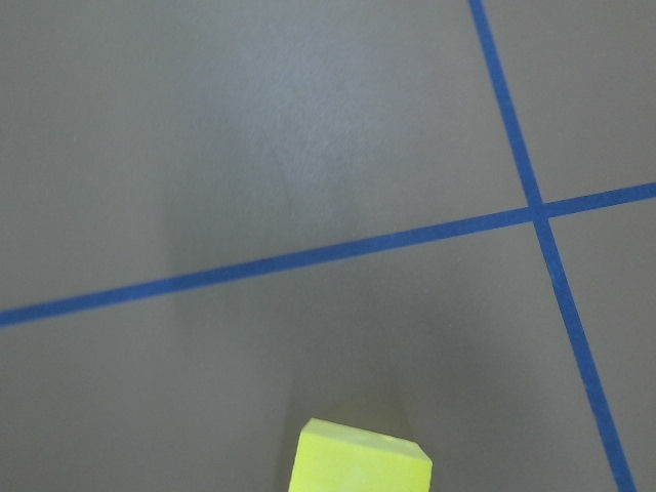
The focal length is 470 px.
The surface at column 131, row 275 is how far from the camera? Answer: 30.6 centimeters.
What depth would a depth sensor at the camera report for the surface at column 491, row 136? Answer: 32.2 centimeters.
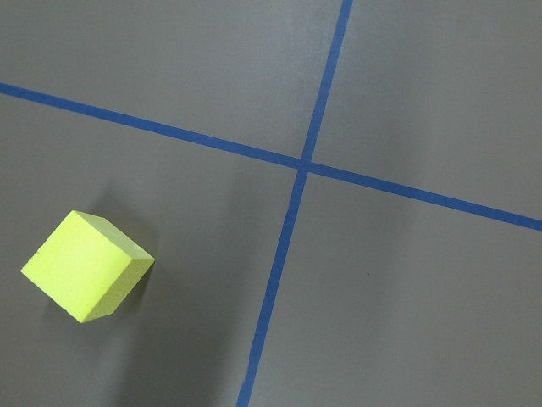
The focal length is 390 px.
The surface at column 202, row 158 is how far from the camera? Answer: 37.2 centimeters.
What depth would a depth sensor at the camera report for the surface at column 464, row 128? Answer: 37.9 centimeters.
